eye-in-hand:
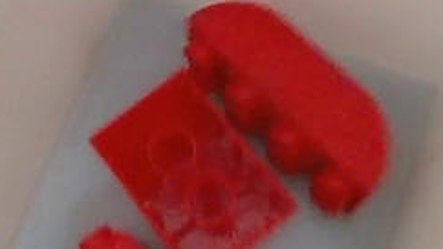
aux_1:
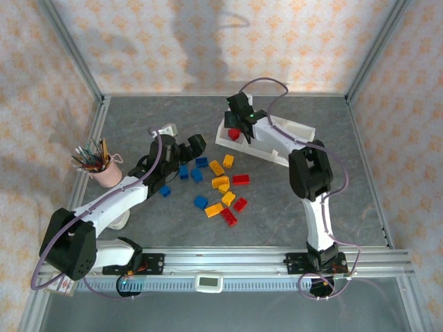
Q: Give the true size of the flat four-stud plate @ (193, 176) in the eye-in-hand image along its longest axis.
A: 1.8 inches
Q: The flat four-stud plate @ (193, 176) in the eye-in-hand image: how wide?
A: 1.2 inches
